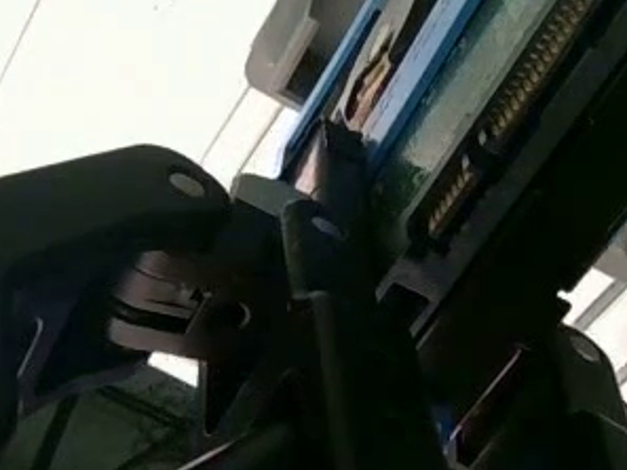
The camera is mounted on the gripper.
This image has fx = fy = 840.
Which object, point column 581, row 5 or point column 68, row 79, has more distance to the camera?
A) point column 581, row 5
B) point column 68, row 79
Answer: B
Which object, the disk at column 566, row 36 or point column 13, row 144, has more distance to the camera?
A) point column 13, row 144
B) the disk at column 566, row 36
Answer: A
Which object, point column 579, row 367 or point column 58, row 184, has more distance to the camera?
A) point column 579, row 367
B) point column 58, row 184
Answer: A
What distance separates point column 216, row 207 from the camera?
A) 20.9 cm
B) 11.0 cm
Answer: B
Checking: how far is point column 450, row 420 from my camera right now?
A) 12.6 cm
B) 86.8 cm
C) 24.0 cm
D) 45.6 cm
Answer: A
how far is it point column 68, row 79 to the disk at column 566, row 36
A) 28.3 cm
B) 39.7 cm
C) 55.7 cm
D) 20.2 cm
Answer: A
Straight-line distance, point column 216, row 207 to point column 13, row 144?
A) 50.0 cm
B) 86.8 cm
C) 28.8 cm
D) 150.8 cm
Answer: C
